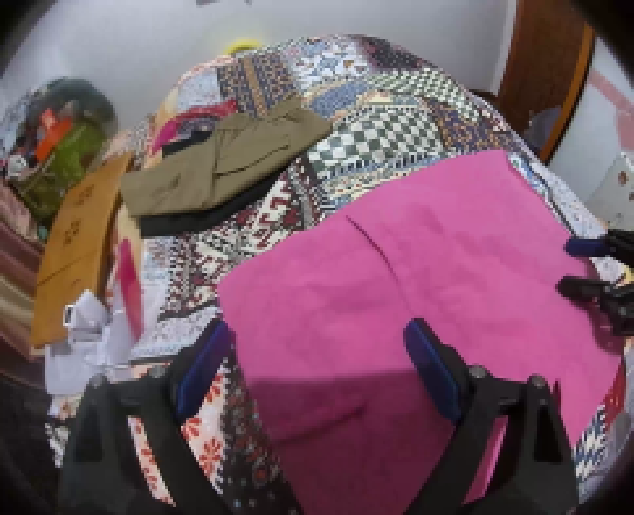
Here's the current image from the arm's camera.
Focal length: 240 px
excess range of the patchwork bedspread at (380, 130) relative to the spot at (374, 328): 6 inches.
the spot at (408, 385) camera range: 4 inches.
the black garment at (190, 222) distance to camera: 12 inches.
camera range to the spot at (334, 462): 3 inches.
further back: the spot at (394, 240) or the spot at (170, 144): The spot at (170, 144).
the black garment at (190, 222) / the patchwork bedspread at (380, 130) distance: 11 inches.
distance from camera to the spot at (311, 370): 4 inches.
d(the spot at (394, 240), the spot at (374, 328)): 2 inches.
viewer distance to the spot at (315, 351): 4 inches.
